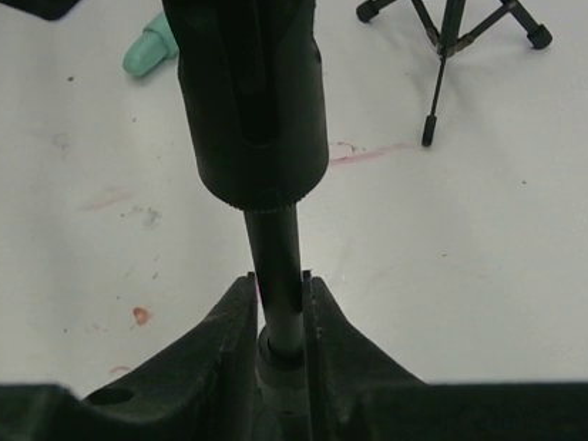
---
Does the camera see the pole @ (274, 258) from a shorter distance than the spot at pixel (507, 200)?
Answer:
Yes
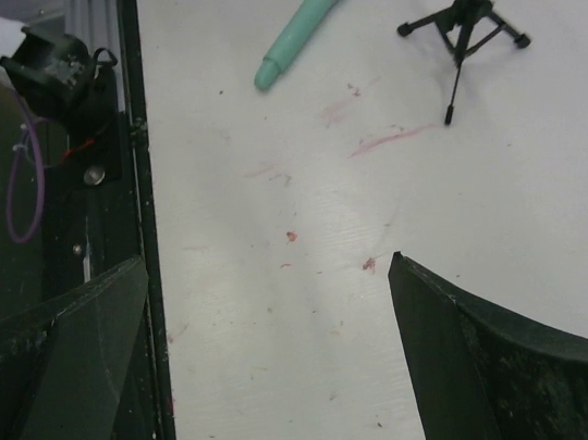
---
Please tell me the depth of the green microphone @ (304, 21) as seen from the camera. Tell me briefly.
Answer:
Close to 573 millimetres.
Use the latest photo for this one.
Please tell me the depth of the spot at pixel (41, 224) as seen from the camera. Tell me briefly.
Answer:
Looks like 540 millimetres.
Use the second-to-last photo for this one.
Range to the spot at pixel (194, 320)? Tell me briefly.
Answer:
The spot at pixel (194, 320) sits about 343 millimetres away.
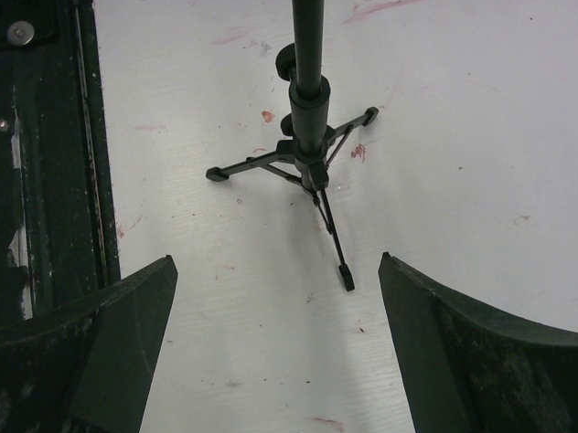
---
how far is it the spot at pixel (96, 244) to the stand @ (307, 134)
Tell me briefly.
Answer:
~243 millimetres
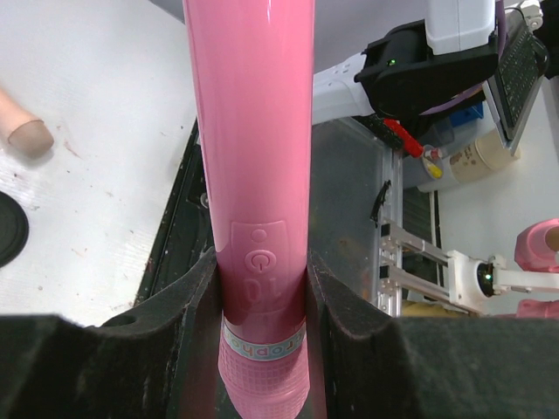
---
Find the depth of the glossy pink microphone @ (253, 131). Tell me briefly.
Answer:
88 millimetres from the camera.
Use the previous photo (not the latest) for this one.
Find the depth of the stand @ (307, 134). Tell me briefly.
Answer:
That's 190 millimetres.
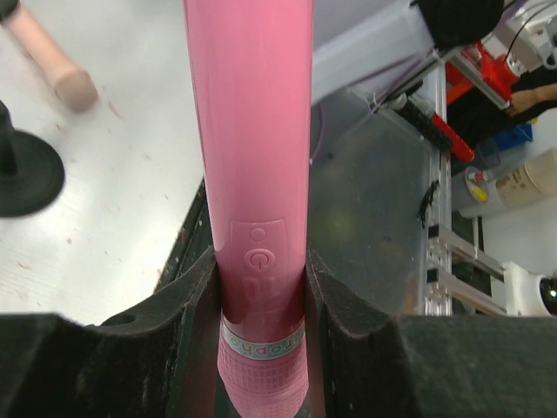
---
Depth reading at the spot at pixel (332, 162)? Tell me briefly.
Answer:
Maybe 695 millimetres.
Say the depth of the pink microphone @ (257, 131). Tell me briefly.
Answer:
Maybe 89 millimetres.
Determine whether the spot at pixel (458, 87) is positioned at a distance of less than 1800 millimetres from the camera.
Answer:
Yes
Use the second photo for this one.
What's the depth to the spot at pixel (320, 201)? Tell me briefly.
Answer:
About 501 millimetres from the camera.
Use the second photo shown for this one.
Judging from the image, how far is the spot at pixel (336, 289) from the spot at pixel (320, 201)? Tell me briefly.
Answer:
I'd say 105 millimetres.
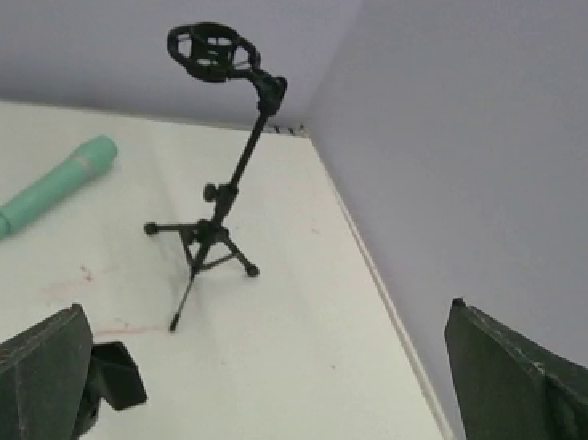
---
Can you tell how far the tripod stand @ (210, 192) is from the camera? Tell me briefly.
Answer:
Roughly 715 millimetres from the viewpoint.
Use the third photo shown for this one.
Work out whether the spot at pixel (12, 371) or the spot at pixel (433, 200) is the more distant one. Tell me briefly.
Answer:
My answer is the spot at pixel (433, 200).
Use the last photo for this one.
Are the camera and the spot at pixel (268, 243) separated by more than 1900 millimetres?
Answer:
No
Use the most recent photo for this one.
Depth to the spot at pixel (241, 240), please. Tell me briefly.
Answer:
The depth is 905 millimetres.
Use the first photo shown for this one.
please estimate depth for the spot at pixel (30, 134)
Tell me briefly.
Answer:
Approximately 437 millimetres.
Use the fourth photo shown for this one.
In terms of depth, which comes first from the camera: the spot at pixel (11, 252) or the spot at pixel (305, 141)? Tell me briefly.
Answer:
Closer: the spot at pixel (305, 141)
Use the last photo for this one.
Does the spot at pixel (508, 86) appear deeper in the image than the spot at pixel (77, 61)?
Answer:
No
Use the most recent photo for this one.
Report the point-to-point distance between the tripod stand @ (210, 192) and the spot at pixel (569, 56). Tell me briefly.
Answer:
~429 millimetres
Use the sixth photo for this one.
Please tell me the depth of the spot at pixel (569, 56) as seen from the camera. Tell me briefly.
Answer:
Roughly 703 millimetres from the viewpoint.
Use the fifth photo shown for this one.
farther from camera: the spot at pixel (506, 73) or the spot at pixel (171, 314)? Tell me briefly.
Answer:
It would be the spot at pixel (506, 73).
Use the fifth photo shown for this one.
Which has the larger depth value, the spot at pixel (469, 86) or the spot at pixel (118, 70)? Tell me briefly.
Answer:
It would be the spot at pixel (469, 86).
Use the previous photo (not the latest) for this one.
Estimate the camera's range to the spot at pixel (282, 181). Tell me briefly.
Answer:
About 98 millimetres from the camera.
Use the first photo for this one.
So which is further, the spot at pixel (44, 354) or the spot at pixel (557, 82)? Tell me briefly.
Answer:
My answer is the spot at pixel (557, 82).
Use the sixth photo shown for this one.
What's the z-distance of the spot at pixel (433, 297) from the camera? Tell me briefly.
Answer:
876 millimetres.
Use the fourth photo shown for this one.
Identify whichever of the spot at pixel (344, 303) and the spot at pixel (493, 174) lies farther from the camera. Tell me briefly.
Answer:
I'd go with the spot at pixel (493, 174).
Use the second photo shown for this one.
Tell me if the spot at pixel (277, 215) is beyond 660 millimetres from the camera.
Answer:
No
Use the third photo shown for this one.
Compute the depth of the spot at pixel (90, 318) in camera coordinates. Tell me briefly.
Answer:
The camera is 87 millimetres from the spot at pixel (90, 318).
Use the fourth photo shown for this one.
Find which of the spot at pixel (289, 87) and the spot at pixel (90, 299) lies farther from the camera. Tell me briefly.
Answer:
The spot at pixel (90, 299) is further away.
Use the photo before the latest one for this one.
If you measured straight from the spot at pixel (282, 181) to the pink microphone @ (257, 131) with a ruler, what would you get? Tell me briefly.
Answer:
roughly 17 millimetres
